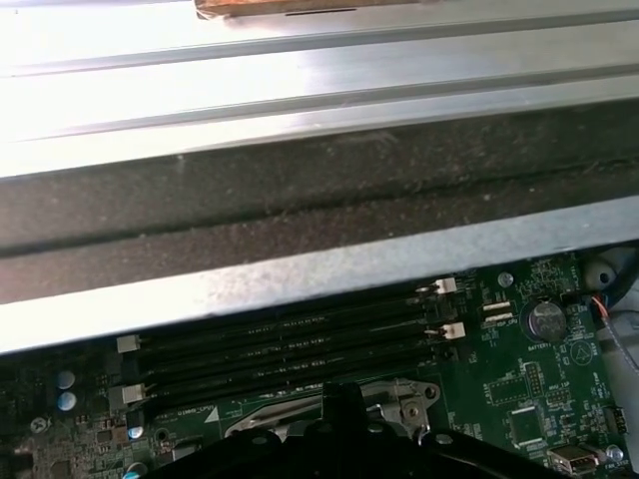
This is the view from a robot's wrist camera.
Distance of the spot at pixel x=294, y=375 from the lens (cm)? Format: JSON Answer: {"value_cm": 18.4}
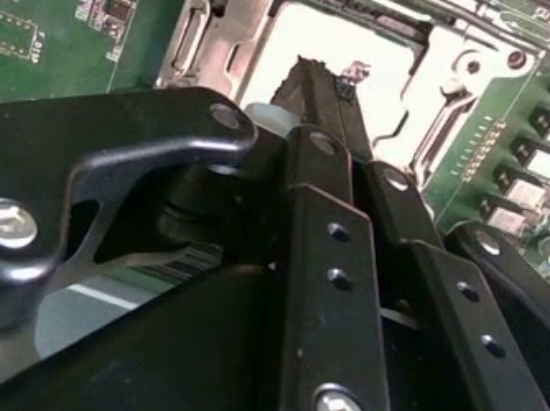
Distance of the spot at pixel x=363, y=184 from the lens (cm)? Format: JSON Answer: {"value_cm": 12.1}
